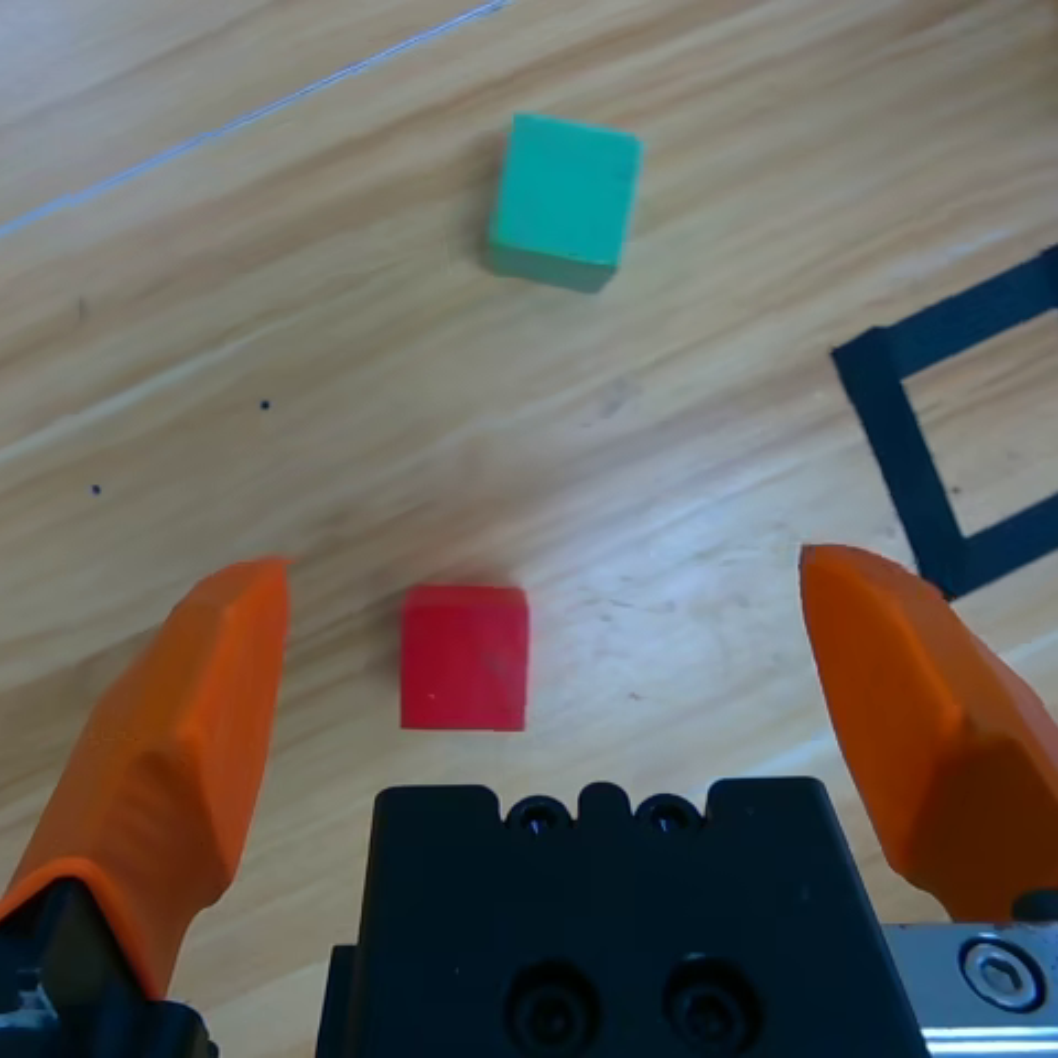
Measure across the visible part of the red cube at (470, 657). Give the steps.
Physical span: about 3.9 cm
Edges: (400, 657), (527, 657)
Span in the image = 527 - 400 = 127 px
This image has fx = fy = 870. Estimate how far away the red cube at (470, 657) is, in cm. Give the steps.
Distance = focal length * physical span / span in the image = 870 * 3.9 / 127 = 26.7 cm
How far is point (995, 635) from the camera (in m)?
0.319
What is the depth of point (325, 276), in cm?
29.8
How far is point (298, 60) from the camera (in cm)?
29.1
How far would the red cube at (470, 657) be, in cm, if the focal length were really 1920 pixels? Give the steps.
Distance = focal length * physical span / span in the image = 1920 * 3.9 / 127 = 59.0 cm
